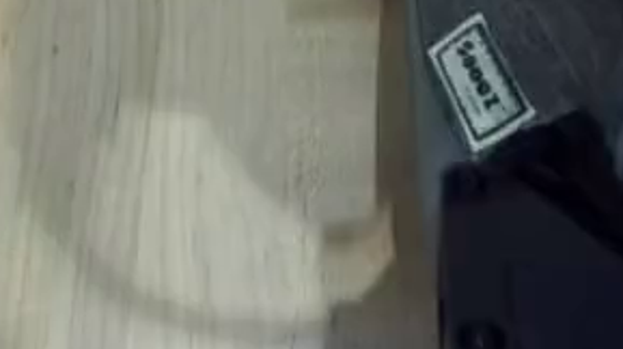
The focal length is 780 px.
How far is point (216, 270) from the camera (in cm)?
24.2
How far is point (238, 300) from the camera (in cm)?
23.9
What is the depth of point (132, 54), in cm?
27.5
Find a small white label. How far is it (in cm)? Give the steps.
Pixel: (490, 106)
Endpoints: (449, 98), (505, 67)
Span in pixels = √((505 − 449)² + (98 − 67)²) = 64 px
True span ≈ 1.7 cm
Depth = focal length × true span ÷ span in pixels = 780 × 1.7 ÷ 64 = 20.7 cm
